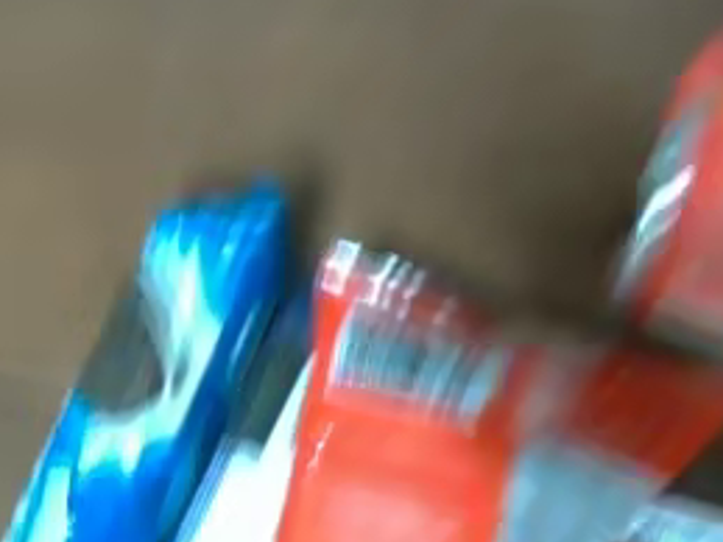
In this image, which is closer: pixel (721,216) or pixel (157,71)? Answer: pixel (721,216)
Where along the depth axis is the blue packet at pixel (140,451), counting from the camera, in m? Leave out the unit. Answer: 0.236
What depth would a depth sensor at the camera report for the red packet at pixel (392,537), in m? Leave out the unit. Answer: 0.213
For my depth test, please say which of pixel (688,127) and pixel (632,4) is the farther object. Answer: pixel (632,4)
